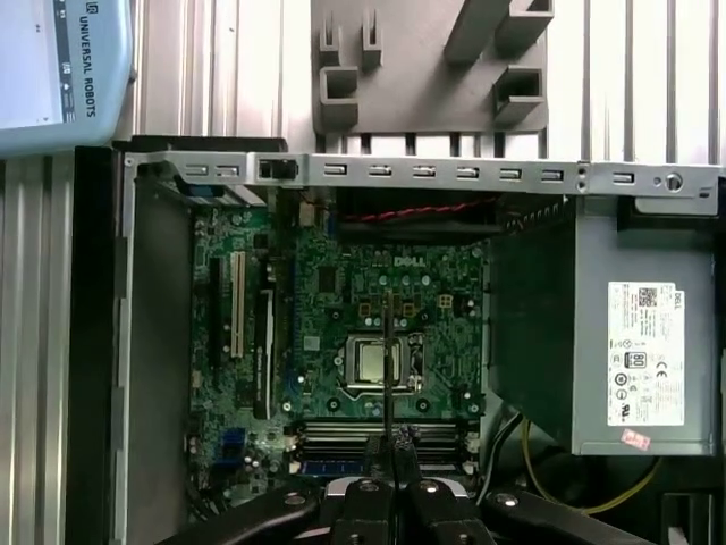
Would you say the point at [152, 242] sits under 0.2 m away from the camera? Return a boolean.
false

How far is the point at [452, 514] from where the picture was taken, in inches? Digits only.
4

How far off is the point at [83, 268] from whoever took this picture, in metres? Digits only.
0.22

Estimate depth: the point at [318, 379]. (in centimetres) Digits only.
38

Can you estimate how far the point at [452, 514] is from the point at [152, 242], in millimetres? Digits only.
276

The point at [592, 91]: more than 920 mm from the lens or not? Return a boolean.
false

